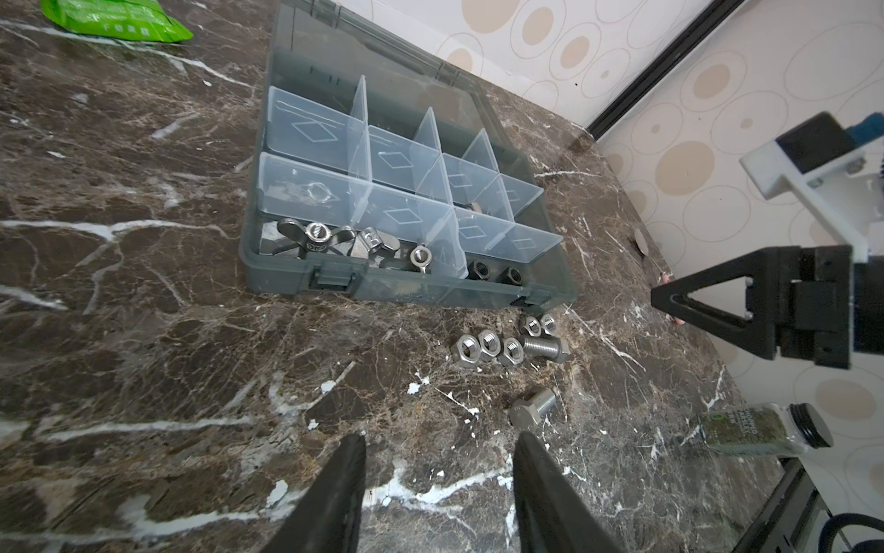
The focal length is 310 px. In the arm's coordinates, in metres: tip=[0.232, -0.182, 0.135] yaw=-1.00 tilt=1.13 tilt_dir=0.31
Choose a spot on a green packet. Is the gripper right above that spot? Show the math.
Green packet: at (130, 20)
Where the gripper would land: (330, 479)
Error right in the image ≈ -0.212 m
Error up in the image ≈ 0.280 m
Image right, in the arm's axes = (cos(yaw), sin(yaw)) = (cos(-1.00), sin(-1.00)) = (0.540, -0.841)
Image up, in the arm's axes = (-sin(yaw), cos(yaw)) = (0.841, 0.540)
Move = error right * image right + error up * image up = -0.212 * (0.540, -0.841) + 0.280 * (0.841, 0.540) = (0.121, 0.329) m
Goal = tip + move = (0.232, -0.182) + (0.121, 0.329) = (0.353, 0.147) m
Length of the move = sqrt(0.121^2 + 0.329^2) = 0.351 m
Lined up (within 0.02 m)? 0.351 >= 0.02, so no
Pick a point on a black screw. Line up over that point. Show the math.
Black screw: at (477, 267)
Where the gripper would land: (330, 479)
Error right in the image ≈ 0.115 m
Error up in the image ≈ 0.178 m
Image right, in the arm's axes = (cos(yaw), sin(yaw)) = (cos(-1.00), sin(-1.00)) = (0.540, -0.841)
Image up, in the arm's axes = (-sin(yaw), cos(yaw)) = (0.841, 0.540)
Move = error right * image right + error up * image up = 0.115 * (0.540, -0.841) + 0.178 * (0.841, 0.540) = (0.212, -0.001) m
Goal = tip + move = (0.232, -0.182) + (0.212, -0.001) = (0.444, -0.183) m
Length of the move = sqrt(0.212^2 + (-0.001)^2) = 0.212 m
Lined up already (within 0.02 m)? 0.212 >= 0.02, so no
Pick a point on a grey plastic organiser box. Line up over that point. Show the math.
Grey plastic organiser box: at (351, 164)
Where the gripper would land: (330, 479)
Error right in the image ≈ -0.031 m (as if seen from straight overhead; perspective puts the point's pixel right of the landing spot)
Error up in the image ≈ 0.230 m
Image right, in the arm's axes = (cos(yaw), sin(yaw)) = (cos(-1.00), sin(-1.00)) = (0.540, -0.841)
Image up, in the arm's axes = (-sin(yaw), cos(yaw)) = (0.841, 0.540)
Move = error right * image right + error up * image up = -0.031 * (0.540, -0.841) + 0.230 * (0.841, 0.540) = (0.177, 0.150) m
Goal = tip + move = (0.232, -0.182) + (0.177, 0.150) = (0.409, -0.032) m
Length of the move = sqrt(0.177^2 + 0.150^2) = 0.232 m
Lined up already (within 0.02 m)? 0.232 >= 0.02, so no
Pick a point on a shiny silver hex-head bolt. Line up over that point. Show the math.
Shiny silver hex-head bolt: at (529, 411)
Where the gripper would land: (330, 479)
Error right in the image ≈ 0.148 m
Error up in the image ≈ 0.047 m
Image right, in the arm's axes = (cos(yaw), sin(yaw)) = (cos(-1.00), sin(-1.00)) = (0.540, -0.841)
Image up, in the arm's axes = (-sin(yaw), cos(yaw)) = (0.841, 0.540)
Move = error right * image right + error up * image up = 0.148 * (0.540, -0.841) + 0.047 * (0.841, 0.540) = (0.119, -0.099) m
Goal = tip + move = (0.232, -0.182) + (0.119, -0.099) = (0.351, -0.281) m
Length of the move = sqrt(0.119^2 + (-0.099)^2) = 0.155 m
Lined up already (within 0.02 m)? 0.155 >= 0.02, so no
